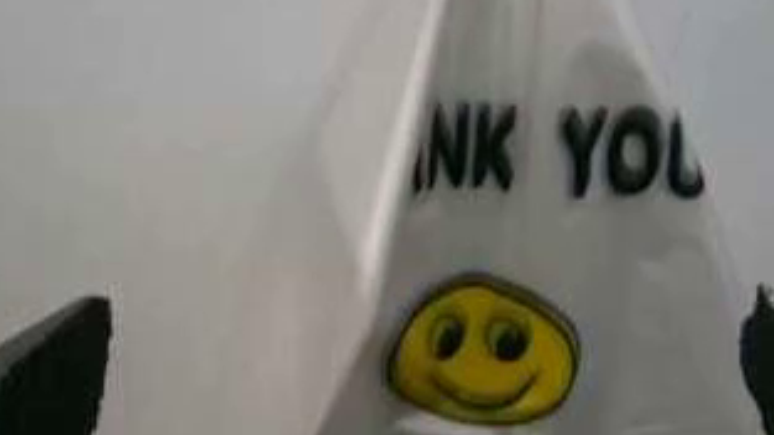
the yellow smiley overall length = 9.5 cm
